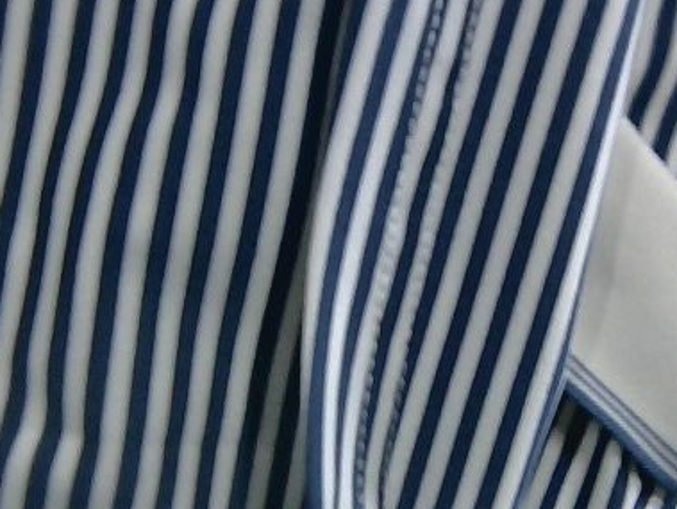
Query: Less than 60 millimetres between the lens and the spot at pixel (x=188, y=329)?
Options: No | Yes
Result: No
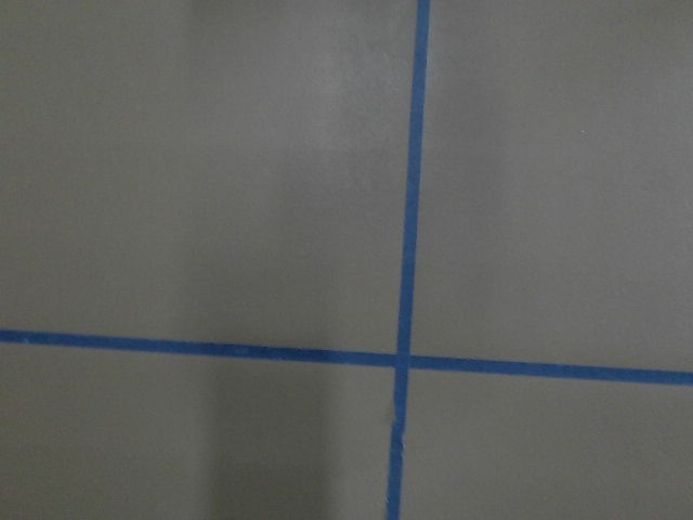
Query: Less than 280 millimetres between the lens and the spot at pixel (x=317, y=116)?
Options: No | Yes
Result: No
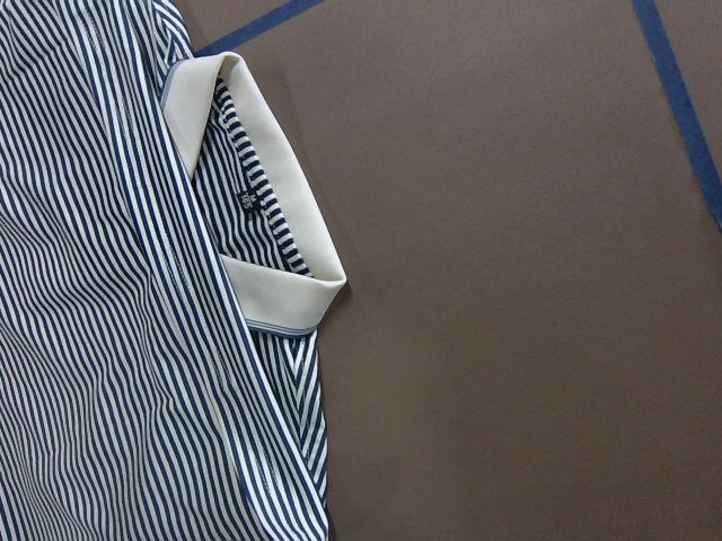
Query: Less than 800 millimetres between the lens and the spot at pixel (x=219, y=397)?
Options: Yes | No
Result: Yes
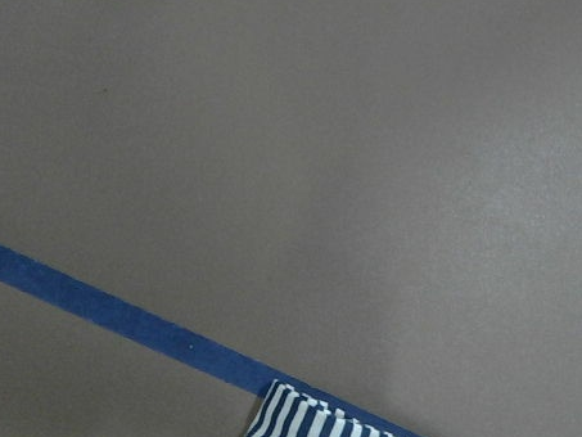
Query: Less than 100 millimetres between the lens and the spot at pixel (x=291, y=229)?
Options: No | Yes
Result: No
